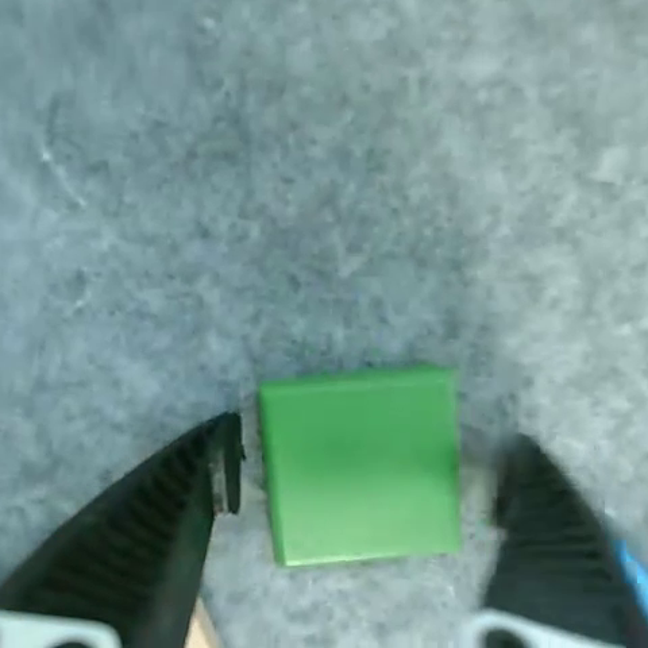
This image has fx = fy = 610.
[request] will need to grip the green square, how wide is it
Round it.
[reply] 3 cm
